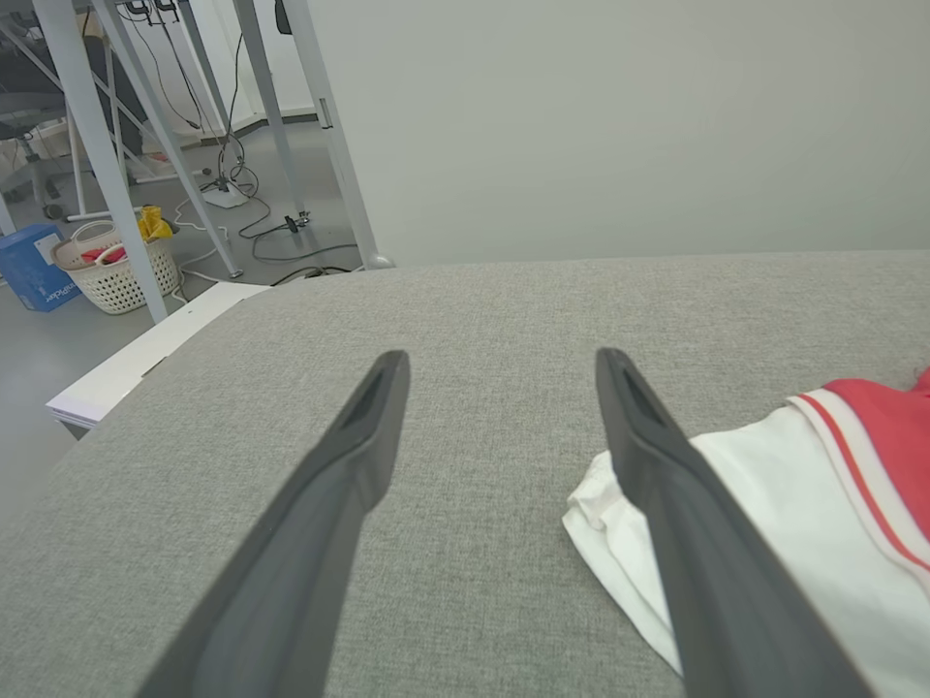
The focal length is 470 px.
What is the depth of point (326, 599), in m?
0.065
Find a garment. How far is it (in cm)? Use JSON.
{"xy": [920, 492], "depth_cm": 16.2}
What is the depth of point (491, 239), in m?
0.624
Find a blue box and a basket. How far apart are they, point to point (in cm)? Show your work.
Blue box: pixel (20, 253), depth ≈ 117.4 cm
Basket: pixel (107, 282), depth ≈ 113.4 cm
Gap in the image plane ≈ 28.5 cm
Depth gap = 117.4 - 113.4 = 4.0 cm
Total distance = sqrt(gap in the image plane^2 + depth gap^2) = sqrt(28.5^2 + 4.0^2) = 28.8 cm
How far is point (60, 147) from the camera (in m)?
2.002
